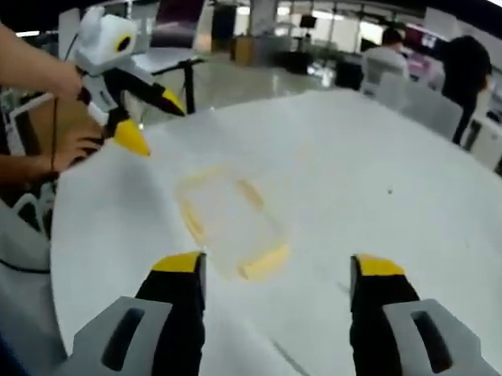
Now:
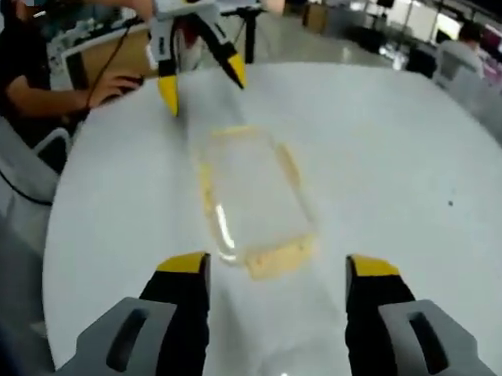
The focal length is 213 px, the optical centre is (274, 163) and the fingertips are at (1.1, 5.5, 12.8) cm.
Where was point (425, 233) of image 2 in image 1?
[379, 221]
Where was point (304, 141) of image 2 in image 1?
[260, 171]
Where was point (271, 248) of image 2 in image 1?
[254, 260]
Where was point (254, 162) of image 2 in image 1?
[222, 197]
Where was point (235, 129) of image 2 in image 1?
[198, 173]
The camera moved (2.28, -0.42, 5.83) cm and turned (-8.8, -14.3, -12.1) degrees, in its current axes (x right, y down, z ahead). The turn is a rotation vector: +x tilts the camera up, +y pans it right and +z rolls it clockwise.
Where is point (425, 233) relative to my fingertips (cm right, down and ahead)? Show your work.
Match in image 1: (379, 221)
Lens distortion: too large to triangulate
Estimated depth ≈ 21.1 cm
Right of the camera ≈ 19.2 cm
Down from the camera ≈ 9.0 cm
Offset = (right, down, depth) - fingertips = (19.2, 9.0, 21.1) - (1.1, 5.5, 12.8) = (18.1, 3.5, 8.3) cm
Between the fingers? no
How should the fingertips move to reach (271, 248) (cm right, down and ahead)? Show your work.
Match in image 1: (254, 260)
Lens distortion: too large to triangulate
Estimated depth ≈ 19.3 cm
Right of the camera ≈ -0.3 cm
Down from the camera ≈ 8.2 cm
Offset = (right, down, depth) - fingertips = (-0.3, 8.2, 19.3) - (1.1, 5.5, 12.8) = (-1.4, 2.7, 6.5) cm
Between the fingers? no
